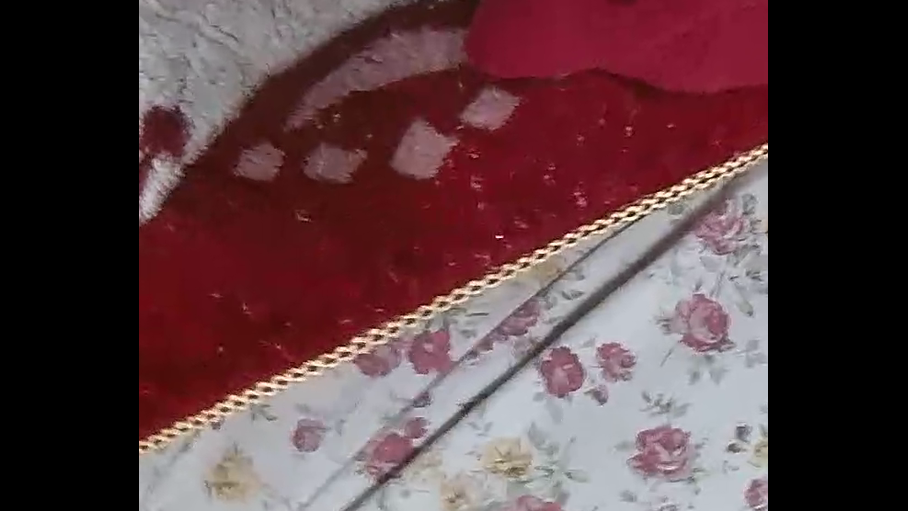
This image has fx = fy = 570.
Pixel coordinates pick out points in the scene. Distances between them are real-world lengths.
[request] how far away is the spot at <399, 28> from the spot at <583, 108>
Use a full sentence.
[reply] The actual distance between the spot at <583, 108> and the spot at <399, 28> is close to 8.7 cm.
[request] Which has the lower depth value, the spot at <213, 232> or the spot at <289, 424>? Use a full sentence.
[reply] In the comparison between the spot at <213, 232> and the spot at <289, 424>, the closer to the camera is the spot at <213, 232>.
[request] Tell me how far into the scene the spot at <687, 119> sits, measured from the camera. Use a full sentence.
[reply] The range from the camera to the spot at <687, 119> is 23.5 cm.
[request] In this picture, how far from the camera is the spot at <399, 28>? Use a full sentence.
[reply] The distance between the lens and the spot at <399, 28> is 16.0 cm.
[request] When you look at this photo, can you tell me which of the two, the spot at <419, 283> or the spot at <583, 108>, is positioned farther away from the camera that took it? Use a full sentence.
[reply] Of the pair the spot at <419, 283> and the spot at <583, 108>, the one farther out is the spot at <419, 283>.
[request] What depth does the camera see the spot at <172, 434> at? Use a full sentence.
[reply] The range from the camera to the spot at <172, 434> is 24.2 cm.
